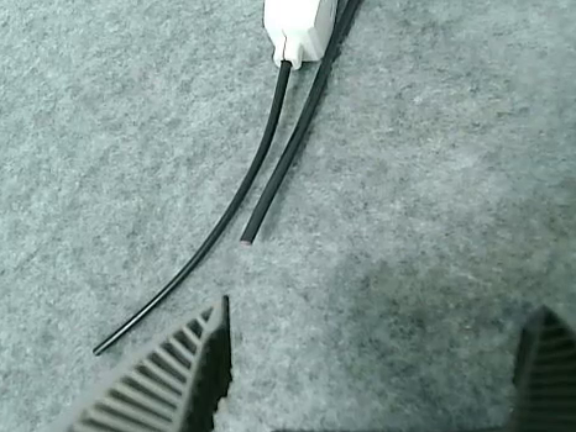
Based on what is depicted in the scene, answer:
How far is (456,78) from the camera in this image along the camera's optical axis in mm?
193

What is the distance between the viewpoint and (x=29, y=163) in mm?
262

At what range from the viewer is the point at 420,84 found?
0.198 metres

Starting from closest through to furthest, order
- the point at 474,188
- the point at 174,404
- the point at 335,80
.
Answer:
the point at 174,404 < the point at 474,188 < the point at 335,80

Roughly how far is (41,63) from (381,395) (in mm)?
239

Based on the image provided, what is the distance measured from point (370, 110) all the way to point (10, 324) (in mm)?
166

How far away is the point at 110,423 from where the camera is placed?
0.283ft

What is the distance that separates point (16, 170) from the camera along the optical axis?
0.263m

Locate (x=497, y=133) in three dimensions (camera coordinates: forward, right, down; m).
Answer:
(0.180, 0.068, -0.027)

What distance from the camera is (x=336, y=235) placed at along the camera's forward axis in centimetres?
18.7

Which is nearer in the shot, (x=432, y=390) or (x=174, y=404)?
(x=174, y=404)

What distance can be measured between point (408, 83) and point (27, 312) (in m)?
0.174

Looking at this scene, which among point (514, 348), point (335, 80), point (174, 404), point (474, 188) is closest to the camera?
point (174, 404)

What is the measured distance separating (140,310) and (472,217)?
0.393 feet

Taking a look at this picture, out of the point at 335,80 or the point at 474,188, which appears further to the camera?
the point at 335,80

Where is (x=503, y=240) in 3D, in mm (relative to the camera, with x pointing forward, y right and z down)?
(166, 64, 7)

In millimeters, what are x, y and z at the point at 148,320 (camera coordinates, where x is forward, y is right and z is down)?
(202, -50, 38)

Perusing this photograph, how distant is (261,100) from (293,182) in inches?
1.65

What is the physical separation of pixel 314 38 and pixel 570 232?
0.364 ft

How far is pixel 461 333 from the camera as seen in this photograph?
0.161m

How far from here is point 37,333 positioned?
0.719 feet

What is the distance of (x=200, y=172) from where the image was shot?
0.220m
